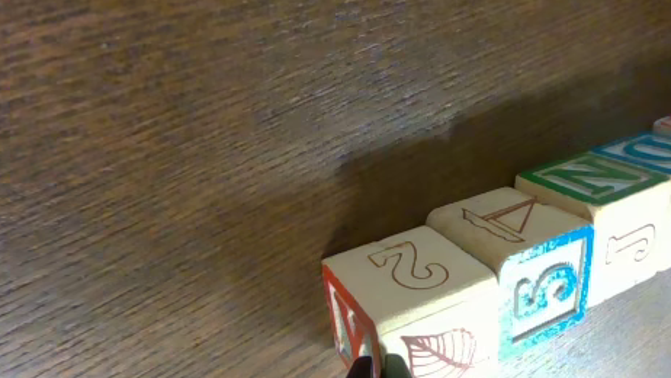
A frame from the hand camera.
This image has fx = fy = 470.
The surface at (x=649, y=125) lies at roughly 15.1 centimeters from the camera.
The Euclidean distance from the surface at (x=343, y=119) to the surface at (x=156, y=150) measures 4.0 centimeters.
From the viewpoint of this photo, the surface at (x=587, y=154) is 13.7 centimeters away.
